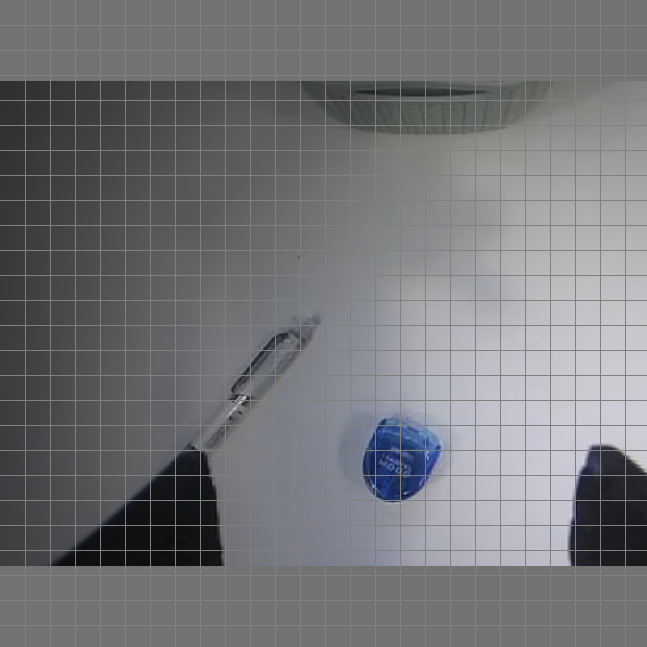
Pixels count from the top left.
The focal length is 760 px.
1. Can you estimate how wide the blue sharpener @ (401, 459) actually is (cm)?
roughly 3.7 cm
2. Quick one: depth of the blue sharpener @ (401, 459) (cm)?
roughly 40.0 cm
